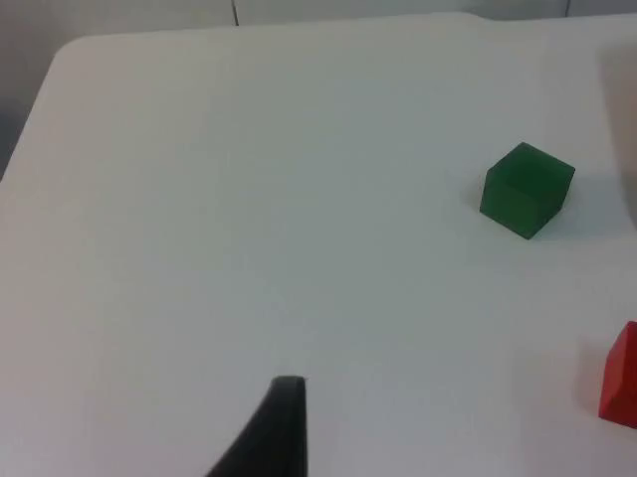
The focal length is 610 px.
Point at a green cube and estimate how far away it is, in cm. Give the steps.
Location: (527, 190)
Edges: (505, 225), (544, 152)
Apparent span = sqrt((544 - 505)^2 + (225 - 152)^2) = 83 px
True span: about 6.7 cm
Distance = focal length * true span / apparent span = 610 * 6.7 / 83 = 49.2 cm
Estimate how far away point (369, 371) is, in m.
0.443
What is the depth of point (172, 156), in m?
0.603
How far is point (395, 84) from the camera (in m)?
0.658
